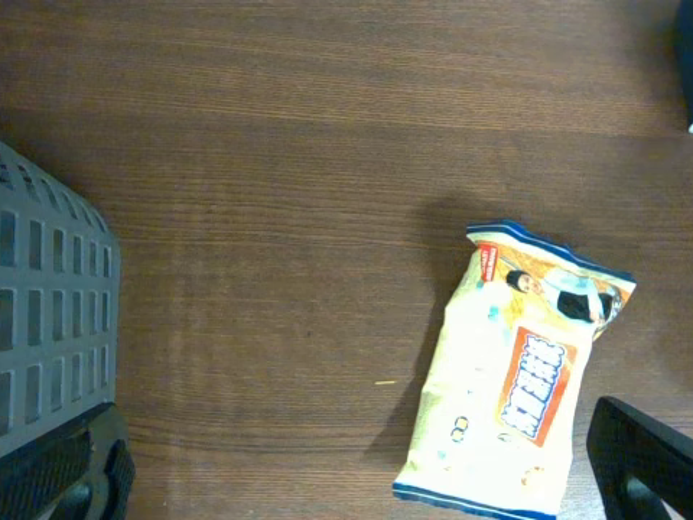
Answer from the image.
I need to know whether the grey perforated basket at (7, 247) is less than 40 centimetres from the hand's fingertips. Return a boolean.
True

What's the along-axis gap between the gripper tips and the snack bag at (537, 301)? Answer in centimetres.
22.0 centimetres.

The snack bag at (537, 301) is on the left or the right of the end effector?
Right.

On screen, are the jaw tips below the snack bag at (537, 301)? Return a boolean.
True.

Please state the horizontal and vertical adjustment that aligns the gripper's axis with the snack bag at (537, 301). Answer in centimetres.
Right by 12.7 centimetres, down by 10.2 centimetres.

